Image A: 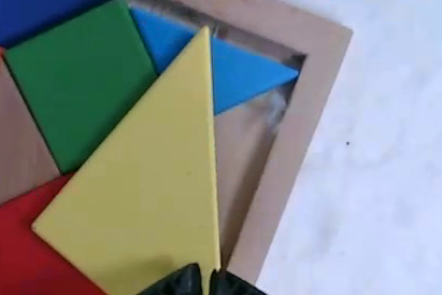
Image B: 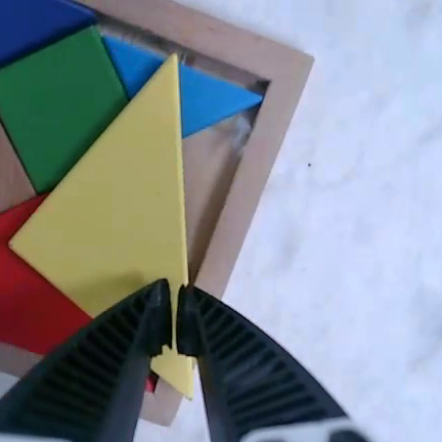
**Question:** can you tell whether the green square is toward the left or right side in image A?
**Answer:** left

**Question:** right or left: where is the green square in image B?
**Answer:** left

